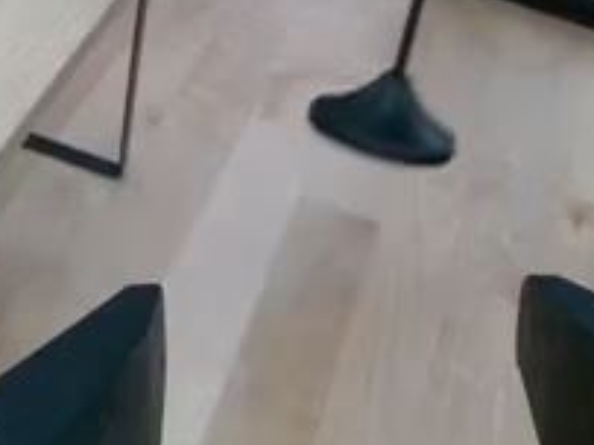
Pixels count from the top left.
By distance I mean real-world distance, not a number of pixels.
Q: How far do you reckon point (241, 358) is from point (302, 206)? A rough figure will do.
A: roughly 11 cm
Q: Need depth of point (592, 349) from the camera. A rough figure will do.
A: roughly 9 cm
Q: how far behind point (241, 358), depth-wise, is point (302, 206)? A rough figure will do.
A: roughly 8 cm
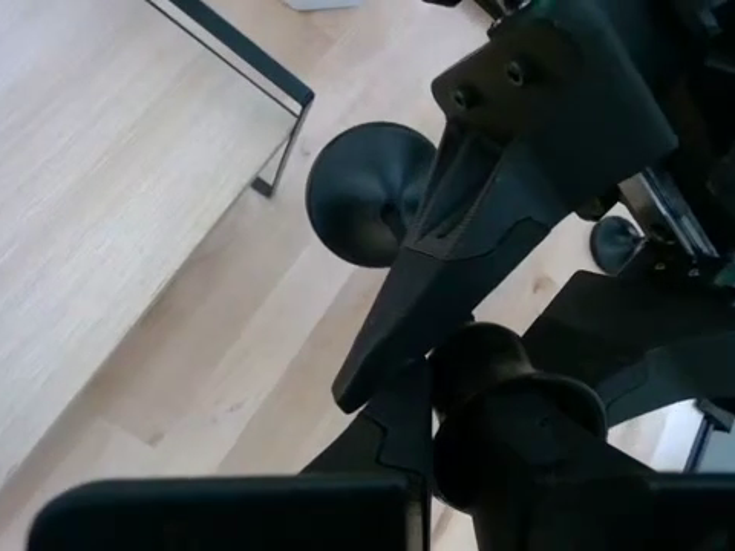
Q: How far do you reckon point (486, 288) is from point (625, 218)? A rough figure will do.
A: roughly 52 cm
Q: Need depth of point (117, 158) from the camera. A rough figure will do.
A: roughly 26 cm
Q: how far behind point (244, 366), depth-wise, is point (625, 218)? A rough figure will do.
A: roughly 13 cm
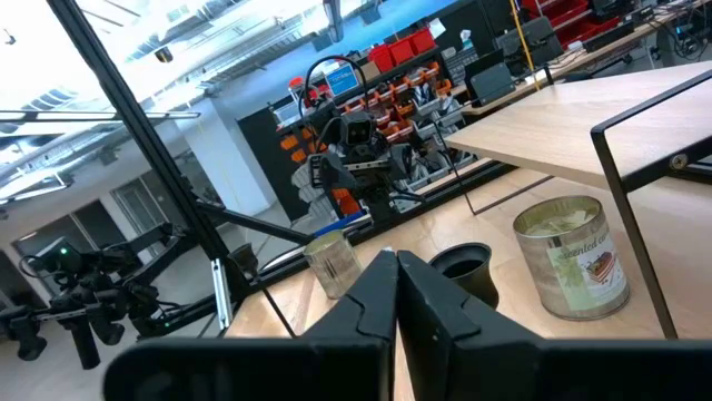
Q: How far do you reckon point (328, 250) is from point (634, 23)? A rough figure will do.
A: roughly 289 cm
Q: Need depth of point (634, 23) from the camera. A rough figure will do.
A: roughly 237 cm
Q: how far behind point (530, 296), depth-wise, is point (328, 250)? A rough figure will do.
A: roughly 20 cm
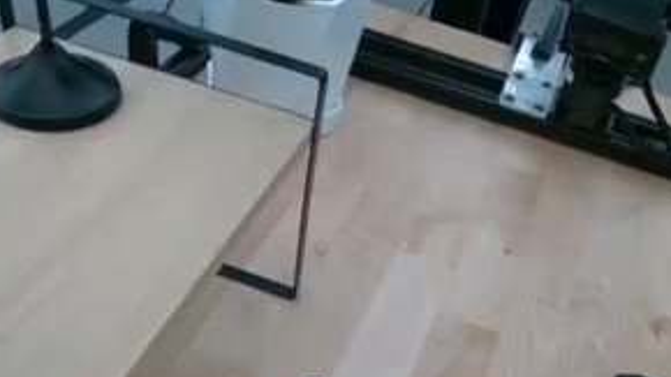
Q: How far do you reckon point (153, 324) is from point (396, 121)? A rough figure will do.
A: roughly 47 cm
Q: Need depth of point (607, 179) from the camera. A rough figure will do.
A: roughly 71 cm
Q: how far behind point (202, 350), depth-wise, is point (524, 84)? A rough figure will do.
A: roughly 30 cm
